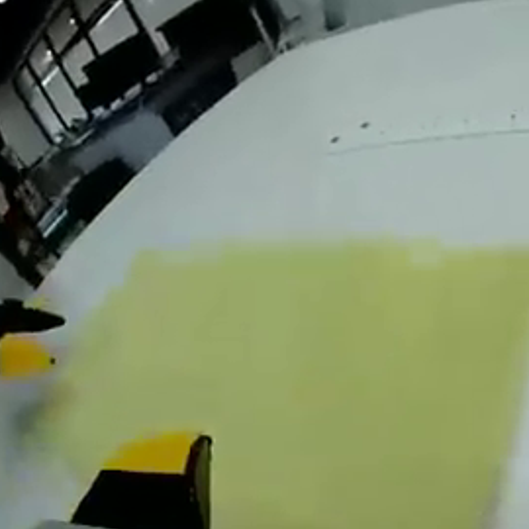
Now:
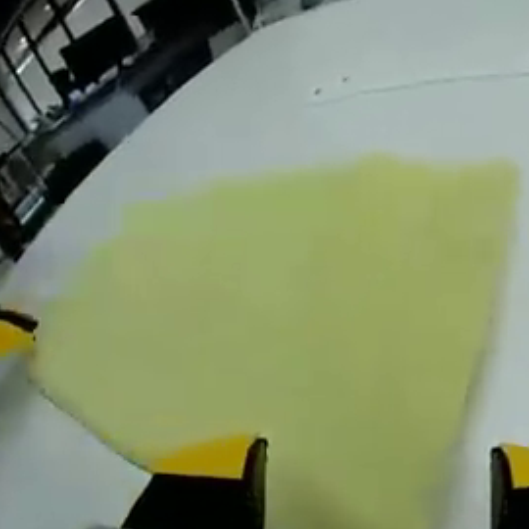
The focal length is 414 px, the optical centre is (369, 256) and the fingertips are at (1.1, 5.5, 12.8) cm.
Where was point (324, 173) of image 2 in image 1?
[338, 246]
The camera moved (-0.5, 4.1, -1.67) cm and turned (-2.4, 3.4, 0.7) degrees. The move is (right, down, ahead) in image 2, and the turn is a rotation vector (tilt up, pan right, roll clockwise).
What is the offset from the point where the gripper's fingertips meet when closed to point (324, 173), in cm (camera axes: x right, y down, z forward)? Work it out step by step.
Same point in image 1: (338, 246)
Lens distortion: small
With the camera's turn undone = (338, 246) rotated by (2.4, -3.4, -0.7) degrees = (313, 229)
Disparity in y = 229 - 173 = 56 px
Pixels from centre = 229 - 256 = -27 px
Depth = (focal length * move down - pixels from centre * move ahead) / disparity = (414 * 4.1 - (-27) * (-1.67)) / 56 = (1697.4 - 45.09) / 56 = 1652.31 / 56 = 29.5 cm
Right of the camera = (x - centre x) * depth / focal length = (324 - 369) * 29.5 / 414 = -3.2 cm
Down from the camera = (y - centre y) * depth / focal length = (173 - 256) * 29.5 / 414 = -5.9 cm
Offset = (right, down, depth) - fingertips = (-3.2, -5.9, 29.5) - (1.1, 5.5, 12.8) = (-4.3, -11.4, 16.7) cm
Between the fingers? no
